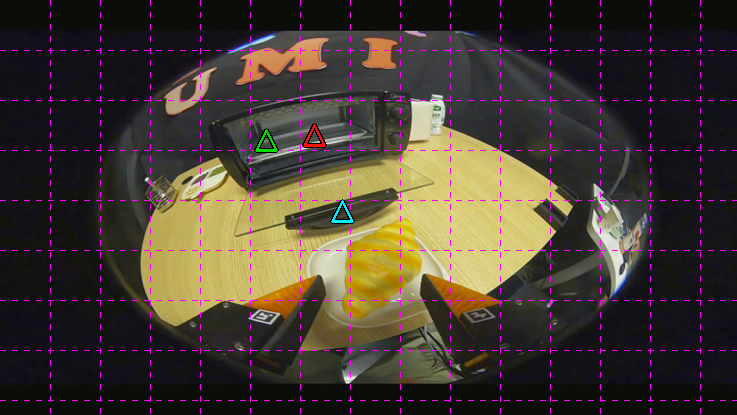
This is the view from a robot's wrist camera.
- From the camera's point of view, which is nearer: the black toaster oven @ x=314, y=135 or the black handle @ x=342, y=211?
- The black handle, I think.
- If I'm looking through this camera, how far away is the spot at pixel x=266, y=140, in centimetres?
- It's 38.5 cm away.
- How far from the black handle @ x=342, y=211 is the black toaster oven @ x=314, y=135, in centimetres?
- That's roughly 27.0 cm.
